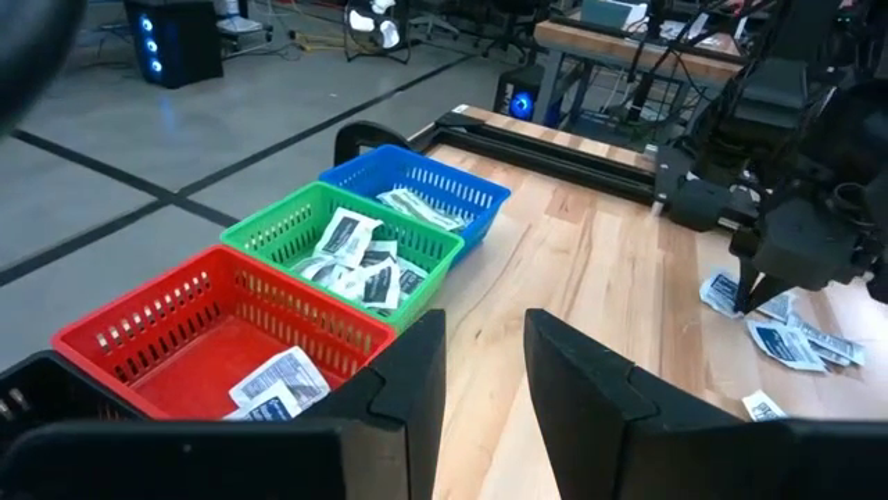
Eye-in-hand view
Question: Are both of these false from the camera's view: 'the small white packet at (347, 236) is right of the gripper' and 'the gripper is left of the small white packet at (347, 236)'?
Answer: yes

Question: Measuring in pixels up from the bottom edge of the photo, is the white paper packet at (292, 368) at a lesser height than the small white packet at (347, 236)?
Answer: yes

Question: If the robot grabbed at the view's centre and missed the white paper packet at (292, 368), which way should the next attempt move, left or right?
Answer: left

